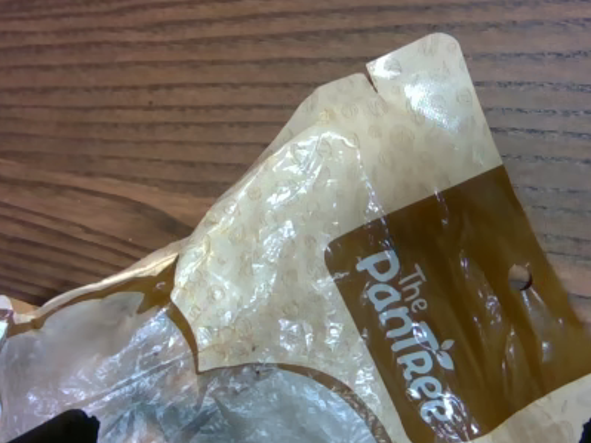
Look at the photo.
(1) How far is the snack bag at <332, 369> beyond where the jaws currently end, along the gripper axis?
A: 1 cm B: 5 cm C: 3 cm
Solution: B
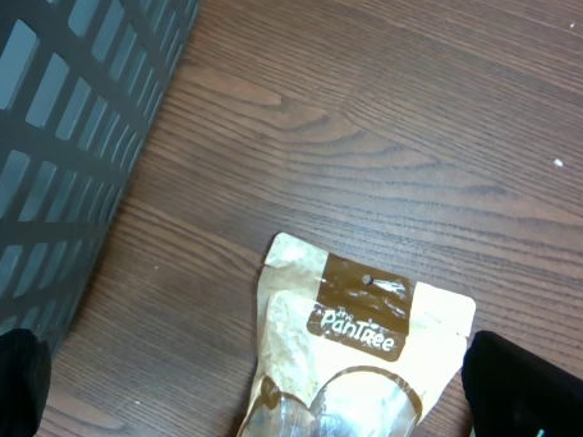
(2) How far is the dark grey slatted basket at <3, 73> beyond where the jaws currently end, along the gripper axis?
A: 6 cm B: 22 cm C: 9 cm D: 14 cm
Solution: A
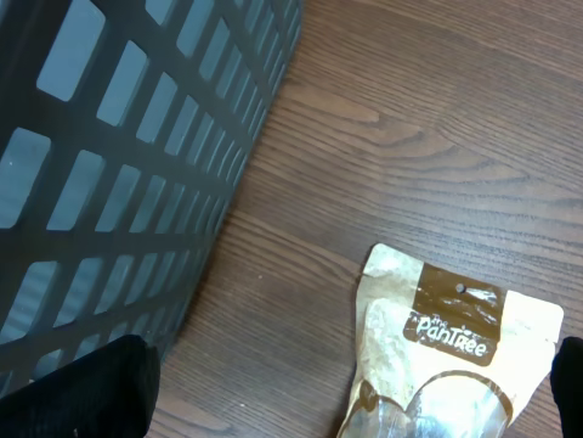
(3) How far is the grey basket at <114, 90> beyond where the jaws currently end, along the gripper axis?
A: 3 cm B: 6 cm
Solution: B
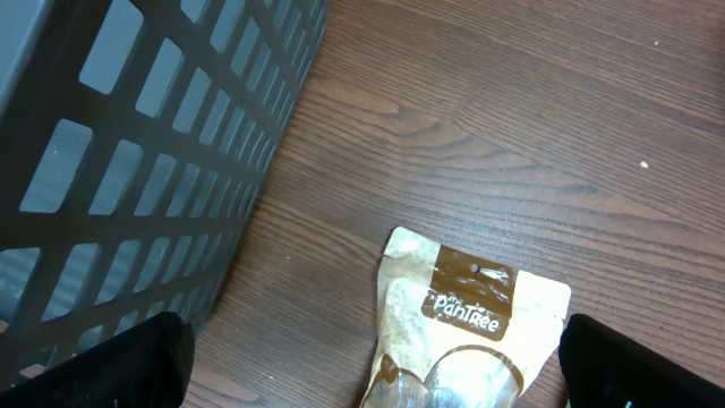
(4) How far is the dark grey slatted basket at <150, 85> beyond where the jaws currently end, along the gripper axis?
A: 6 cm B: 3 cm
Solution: A
